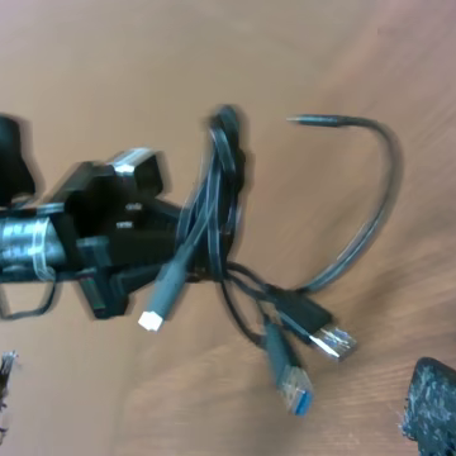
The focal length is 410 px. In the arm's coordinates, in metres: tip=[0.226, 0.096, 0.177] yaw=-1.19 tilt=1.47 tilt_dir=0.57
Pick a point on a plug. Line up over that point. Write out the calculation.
Plug: pixel (289, 375)
Where the gripper would land: right of the image
Offset right in the image ~ -0.027 m
Offset up in the image ~ 0.030 m
Image right, in the arm's axes = (cos(yaw), sin(yaw)) = (cos(-1.19), sin(-1.19)) = (0.372, -0.928)
Image up, in the arm's axes = (-sin(yaw), cos(yaw)) = (0.928, 0.372)
Move = offset right * image right + offset up * image up = -0.027 * (0.372, -0.928) + 0.030 * (0.928, 0.372) = (0.018, 0.036) m
Goal = tip + move = (0.226, 0.096) + (0.018, 0.036) = (0.244, 0.132) m
Length of the move = sqrt(0.018**2 + 0.036**2) = 0.040 m
Already lined up (within 0.02 m)? 0.040 >= 0.02, so no
